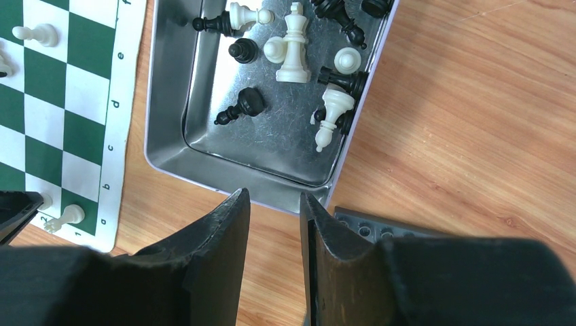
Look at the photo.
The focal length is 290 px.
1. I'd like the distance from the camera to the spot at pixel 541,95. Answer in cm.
Its depth is about 17.1 centimeters.
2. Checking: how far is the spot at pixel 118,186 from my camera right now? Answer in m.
0.248 meters or so.
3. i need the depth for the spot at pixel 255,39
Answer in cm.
It's about 18.9 centimeters away.
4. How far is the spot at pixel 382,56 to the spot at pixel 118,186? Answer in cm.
The distance is about 23.0 centimeters.
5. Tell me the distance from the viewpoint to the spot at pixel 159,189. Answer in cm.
24.2 centimeters.
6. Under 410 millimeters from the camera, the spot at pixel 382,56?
yes
